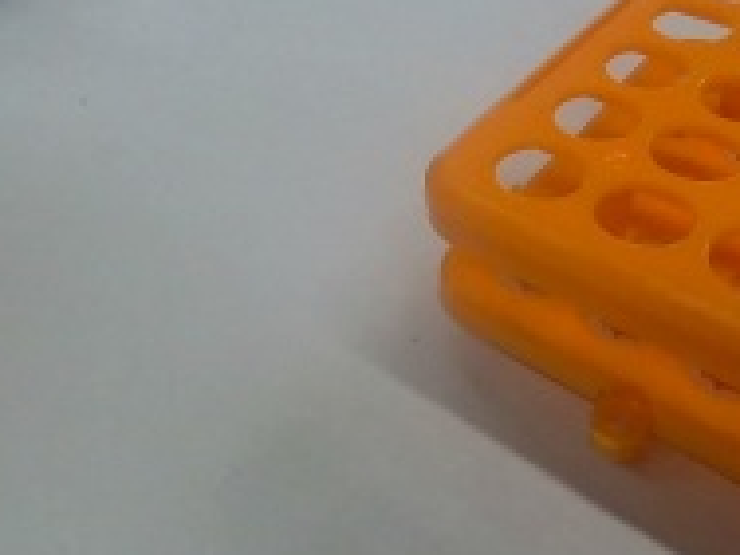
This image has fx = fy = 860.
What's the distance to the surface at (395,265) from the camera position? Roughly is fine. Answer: About 23 centimetres
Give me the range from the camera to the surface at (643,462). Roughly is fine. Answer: About 18 centimetres
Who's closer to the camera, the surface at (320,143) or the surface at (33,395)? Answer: The surface at (33,395)
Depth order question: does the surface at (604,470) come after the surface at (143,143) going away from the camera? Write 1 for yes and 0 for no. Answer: 0
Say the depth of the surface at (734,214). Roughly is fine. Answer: About 16 centimetres
